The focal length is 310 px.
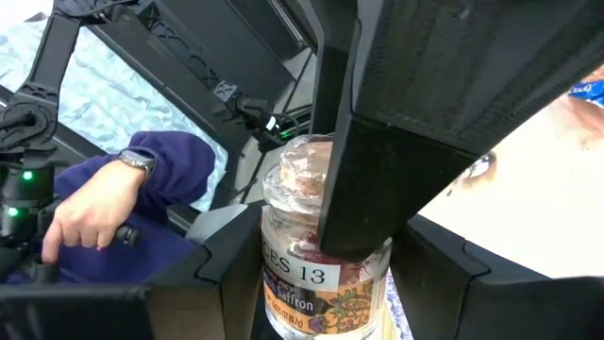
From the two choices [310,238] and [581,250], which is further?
[581,250]

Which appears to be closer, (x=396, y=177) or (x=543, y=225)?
(x=396, y=177)

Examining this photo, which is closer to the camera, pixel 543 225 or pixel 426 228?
pixel 426 228

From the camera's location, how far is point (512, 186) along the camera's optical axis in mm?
298

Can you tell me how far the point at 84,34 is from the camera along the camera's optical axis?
2.188 meters

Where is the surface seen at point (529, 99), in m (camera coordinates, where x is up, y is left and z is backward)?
(0.011, -0.037, -0.048)

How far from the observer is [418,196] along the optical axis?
0.213ft

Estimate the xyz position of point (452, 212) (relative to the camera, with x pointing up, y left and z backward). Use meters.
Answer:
(-0.047, -0.161, -0.322)

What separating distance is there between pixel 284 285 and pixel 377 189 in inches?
1.65

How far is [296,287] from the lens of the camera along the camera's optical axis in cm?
8.4

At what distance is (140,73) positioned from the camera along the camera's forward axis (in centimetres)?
249.4

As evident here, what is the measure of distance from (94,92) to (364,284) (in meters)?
2.447

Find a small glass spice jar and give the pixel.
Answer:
(316, 255)

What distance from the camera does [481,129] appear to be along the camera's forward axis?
53 mm

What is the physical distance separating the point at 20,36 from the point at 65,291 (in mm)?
2466

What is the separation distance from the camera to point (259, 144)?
708 millimetres

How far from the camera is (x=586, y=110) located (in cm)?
30.1

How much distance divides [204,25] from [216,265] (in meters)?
3.316
